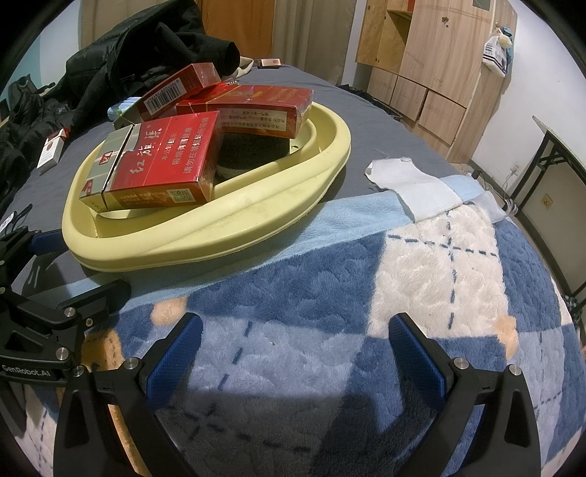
distance from camera to the surface at (418,227)?
A) 13.7 cm B) 9.4 cm
Answer: A
How far apart are the surface at (290,248) and the surface at (318,352) in real space, point to point?
A) 5.8 cm B) 10.6 cm
Answer: A
Which one's nearer, the surface at (290,248) or the surface at (238,226)?
A) the surface at (238,226) B) the surface at (290,248)
Answer: A
Depth to the surface at (444,294), please.
A) 6.3 cm B) 11.2 cm
Answer: B
The surface at (318,352) — depth?
A) 6.0 cm B) 2.3 cm C) 3.7 cm D) 9.8 cm
Answer: D
5 cm — is the surface at (172,120) closer than that to the camera?
A) Yes B) No
Answer: B
If I'm looking through this camera, how far away is the surface at (447,259)?
A) 12.4 cm B) 2.9 cm C) 7.6 cm D) 4.7 cm
Answer: A
